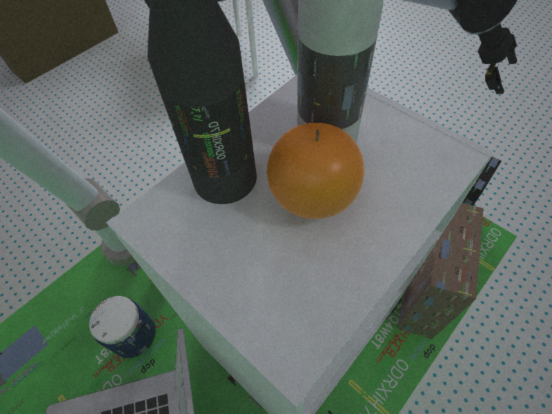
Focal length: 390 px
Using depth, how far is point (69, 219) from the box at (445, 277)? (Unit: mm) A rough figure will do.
1523 mm
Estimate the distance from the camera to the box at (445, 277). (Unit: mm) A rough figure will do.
553 mm
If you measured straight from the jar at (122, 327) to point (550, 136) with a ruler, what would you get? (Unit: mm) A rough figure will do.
1927 mm
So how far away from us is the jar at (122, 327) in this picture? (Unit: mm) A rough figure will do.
638 mm
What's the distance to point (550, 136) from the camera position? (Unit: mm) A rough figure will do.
1756 mm
